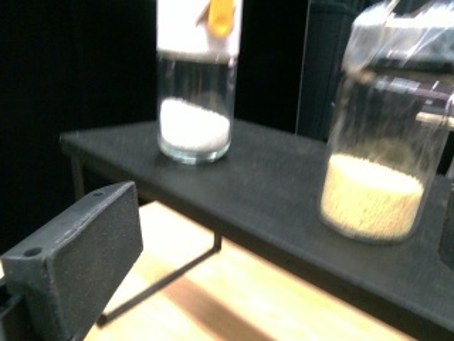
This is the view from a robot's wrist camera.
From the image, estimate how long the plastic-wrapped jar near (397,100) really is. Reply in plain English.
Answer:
10.3 cm.
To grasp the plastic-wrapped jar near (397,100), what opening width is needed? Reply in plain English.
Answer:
It measures about 5.4 cm.
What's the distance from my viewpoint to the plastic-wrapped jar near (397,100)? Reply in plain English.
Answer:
Somewhere near 13.9 cm.
